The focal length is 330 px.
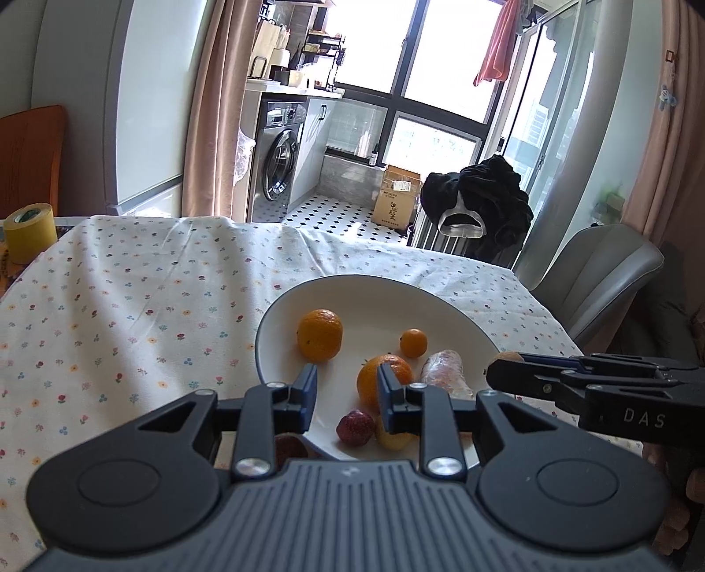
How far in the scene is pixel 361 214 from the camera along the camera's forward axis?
8.526 ft

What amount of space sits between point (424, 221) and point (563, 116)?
87.9 centimetres

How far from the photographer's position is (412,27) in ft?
6.348

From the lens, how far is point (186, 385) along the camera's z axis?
0.214m

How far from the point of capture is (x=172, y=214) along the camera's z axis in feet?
3.280

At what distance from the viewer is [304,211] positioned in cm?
238.8

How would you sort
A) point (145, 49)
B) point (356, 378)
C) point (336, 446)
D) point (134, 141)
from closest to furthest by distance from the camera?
point (336, 446), point (356, 378), point (145, 49), point (134, 141)

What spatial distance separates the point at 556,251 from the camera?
1128 mm

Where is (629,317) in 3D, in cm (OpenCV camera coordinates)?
(115.1, 9.8, 97.4)

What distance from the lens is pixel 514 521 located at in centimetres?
4.0

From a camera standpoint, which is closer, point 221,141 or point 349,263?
point 349,263

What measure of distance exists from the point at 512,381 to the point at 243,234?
341mm

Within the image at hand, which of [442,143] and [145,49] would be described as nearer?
[145,49]

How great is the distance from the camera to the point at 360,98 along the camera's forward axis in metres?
2.375

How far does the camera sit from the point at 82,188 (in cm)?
67.7

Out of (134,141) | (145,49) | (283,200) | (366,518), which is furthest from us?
(283,200)

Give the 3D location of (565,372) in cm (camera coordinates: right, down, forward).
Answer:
(10.8, 3.9, 13.4)

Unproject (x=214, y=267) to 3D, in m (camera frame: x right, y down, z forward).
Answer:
(-0.148, -0.029, 0.341)

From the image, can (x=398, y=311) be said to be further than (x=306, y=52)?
No

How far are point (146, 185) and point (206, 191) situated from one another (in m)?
0.273

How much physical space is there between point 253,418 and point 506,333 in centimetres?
36.0

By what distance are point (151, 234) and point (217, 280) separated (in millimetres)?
142

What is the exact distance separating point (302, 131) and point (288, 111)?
1.095ft
